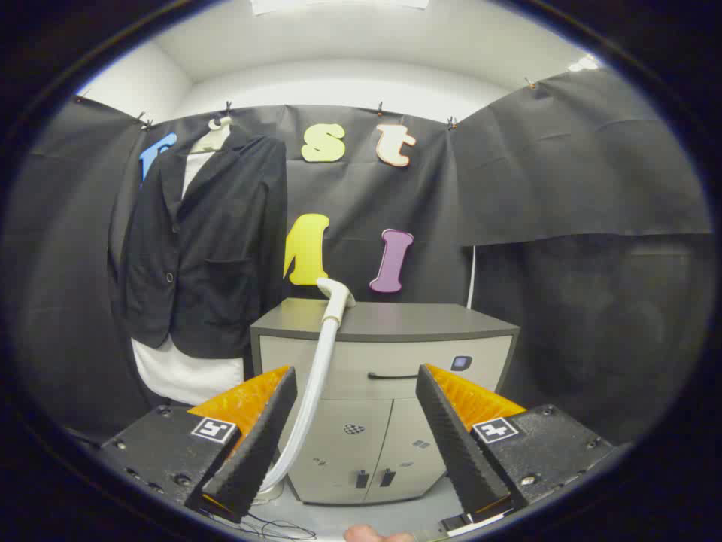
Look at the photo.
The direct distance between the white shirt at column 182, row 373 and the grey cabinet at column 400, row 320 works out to 518 millimetres.
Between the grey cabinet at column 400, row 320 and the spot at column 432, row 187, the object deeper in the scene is the spot at column 432, row 187.
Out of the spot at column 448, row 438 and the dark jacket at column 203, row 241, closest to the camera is the spot at column 448, row 438.
